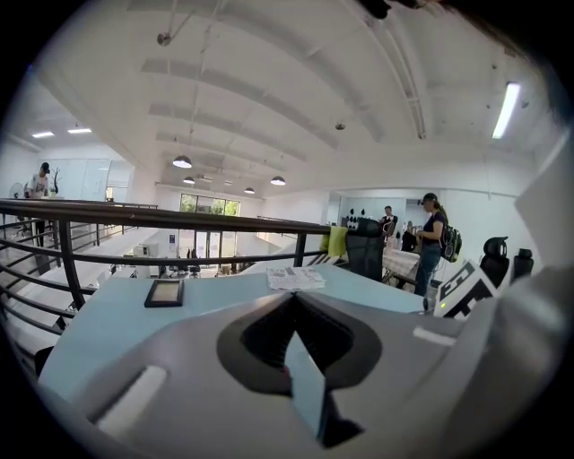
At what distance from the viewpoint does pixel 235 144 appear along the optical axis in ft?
13.01

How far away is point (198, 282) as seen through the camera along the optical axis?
17.10 inches

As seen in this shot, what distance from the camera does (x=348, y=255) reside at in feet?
3.66

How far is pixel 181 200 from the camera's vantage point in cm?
480.6

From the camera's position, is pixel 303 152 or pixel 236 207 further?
pixel 236 207

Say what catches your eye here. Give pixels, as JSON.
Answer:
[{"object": "black railing", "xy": [134, 211]}]

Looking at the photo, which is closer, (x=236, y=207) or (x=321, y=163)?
(x=321, y=163)

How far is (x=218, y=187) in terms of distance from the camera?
536.5 cm

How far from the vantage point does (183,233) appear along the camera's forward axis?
5221mm

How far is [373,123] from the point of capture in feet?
7.93

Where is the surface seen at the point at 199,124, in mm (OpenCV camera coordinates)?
(-2410, -2738, 2666)

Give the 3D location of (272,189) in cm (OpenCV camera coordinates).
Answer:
(-81.8, -170.8, 605.9)

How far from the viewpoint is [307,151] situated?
170.91 inches

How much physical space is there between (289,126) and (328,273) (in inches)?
153.90

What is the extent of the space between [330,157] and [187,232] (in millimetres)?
6691

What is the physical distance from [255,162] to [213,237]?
3785 mm

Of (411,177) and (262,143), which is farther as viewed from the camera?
(262,143)

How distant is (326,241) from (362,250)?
0.36m
